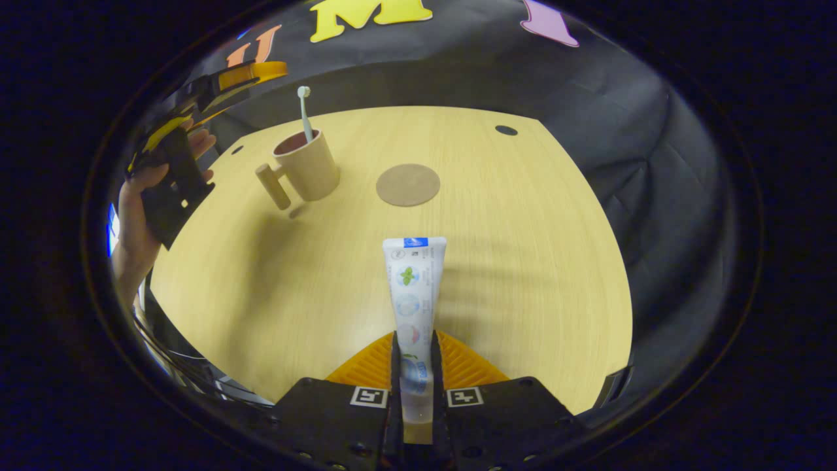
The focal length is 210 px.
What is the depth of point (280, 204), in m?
0.246
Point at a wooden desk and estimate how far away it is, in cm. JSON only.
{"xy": [522, 262], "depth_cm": 22.8}
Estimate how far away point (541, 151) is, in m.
0.353
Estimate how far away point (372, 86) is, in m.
0.414
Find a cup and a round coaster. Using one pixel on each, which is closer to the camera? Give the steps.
Cup: at (307, 167), depth ≈ 24.2 cm
Round coaster: at (408, 184), depth ≈ 30.3 cm
Depths: 24.2 < 30.3
Answer: cup
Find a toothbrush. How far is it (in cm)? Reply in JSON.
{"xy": [307, 128], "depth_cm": 22.9}
